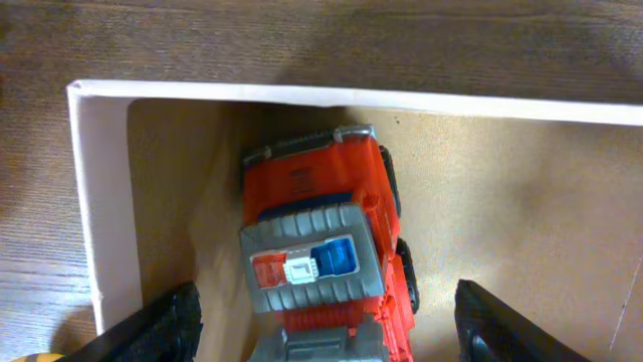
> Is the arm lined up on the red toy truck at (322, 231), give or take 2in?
yes
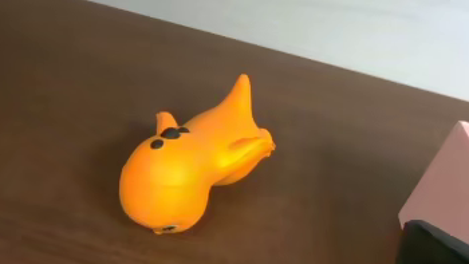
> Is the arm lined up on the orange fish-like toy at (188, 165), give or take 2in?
no
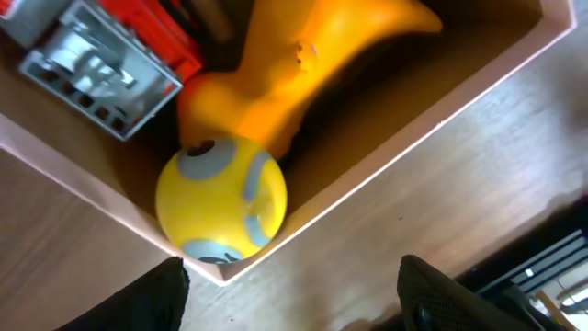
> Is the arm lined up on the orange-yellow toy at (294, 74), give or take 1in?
no
